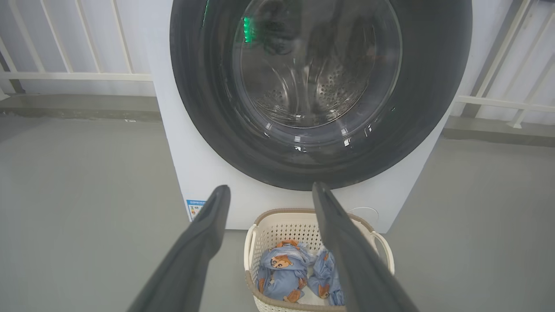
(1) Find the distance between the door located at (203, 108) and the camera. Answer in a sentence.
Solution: The door located at (203, 108) lies at roughly 39.1cm from the camera.
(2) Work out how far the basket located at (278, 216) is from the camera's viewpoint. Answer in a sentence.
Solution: In camera coordinates, the basket located at (278, 216) has a depth of 55.0cm.
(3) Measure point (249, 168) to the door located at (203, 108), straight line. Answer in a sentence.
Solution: The distance from point (249, 168) to the door located at (203, 108) is 15.2cm.
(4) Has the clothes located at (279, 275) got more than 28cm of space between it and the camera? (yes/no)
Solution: Yes.
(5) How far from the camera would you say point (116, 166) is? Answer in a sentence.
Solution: Point (116, 166) appears at a camera distance of 89.0cm.
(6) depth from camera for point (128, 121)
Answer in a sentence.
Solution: The camera is separated from point (128, 121) by 125.8cm.
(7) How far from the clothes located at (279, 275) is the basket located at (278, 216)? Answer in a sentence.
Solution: The clothes located at (279, 275) lies at a distance from the basket located at (278, 216) of about 14.0cm.
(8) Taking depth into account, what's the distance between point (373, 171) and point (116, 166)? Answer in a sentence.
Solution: Taking depth into account, point (373, 171) and point (116, 166) are 99.2cm apart.
